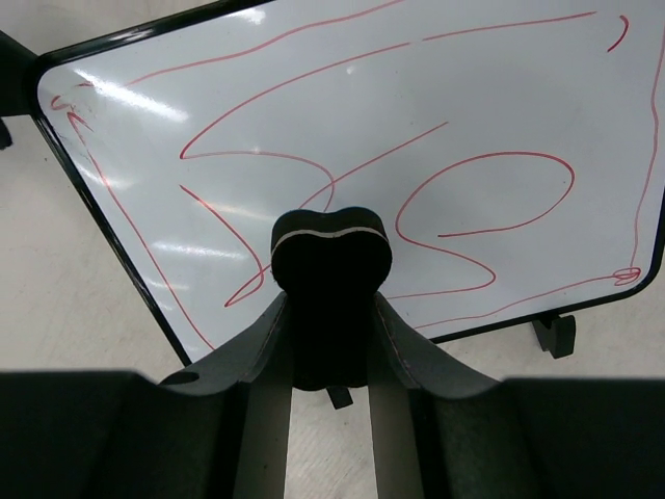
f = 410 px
- Please report the distance between the lens and the surface at 228,226. Measure in centimeters.
= 21.6
- As seen in the photo, which lies farther from the camera: the surface at 531,254 or the surface at 17,386?
= surface at 531,254
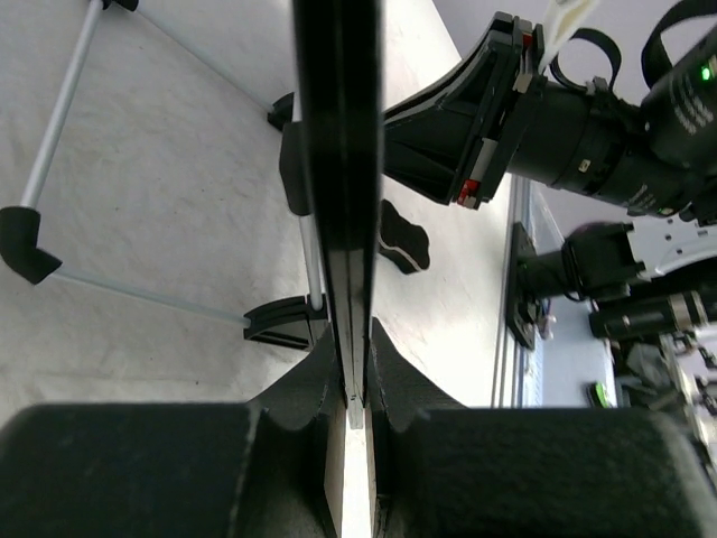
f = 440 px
- Please report the distance between the lens and the surface at 81,48. Measure in centimeters.
= 19.1
- As seen in the photo, which lies farther from the camera: the surface at 105,494 or the surface at 268,223?
= surface at 268,223
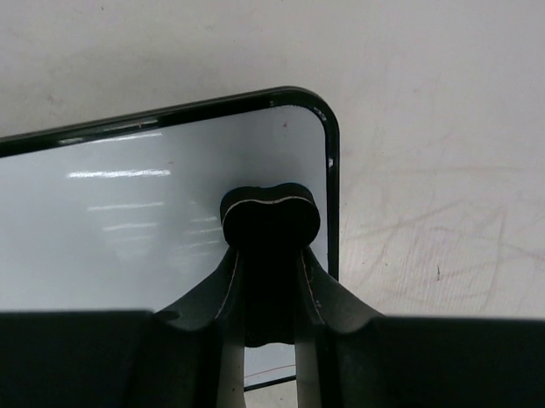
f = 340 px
- Please report the distance between the lens and the surface at 169,99. Measure in centimeters.
= 26.1
- As seen in the photo, which lies farther from the camera: the surface at 392,109 or the surface at 419,338?
= surface at 392,109
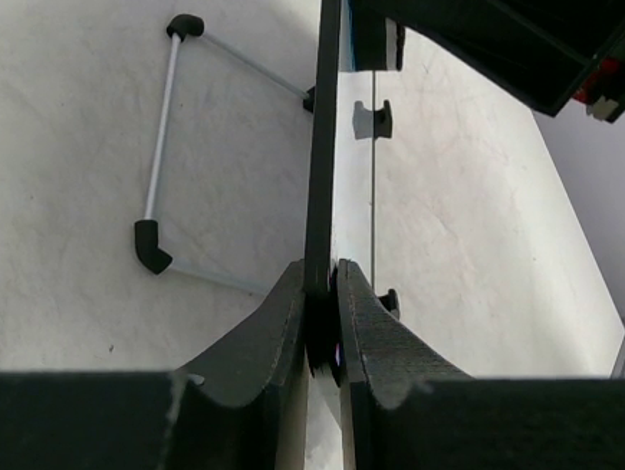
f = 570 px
- Please report the distance between the lens and the surface at 400,232. Measure in centimeters.
= 42.8
- As seen in the photo, which lies farther from the camera: the surface at 267,341 or the surface at 186,303?
= surface at 186,303
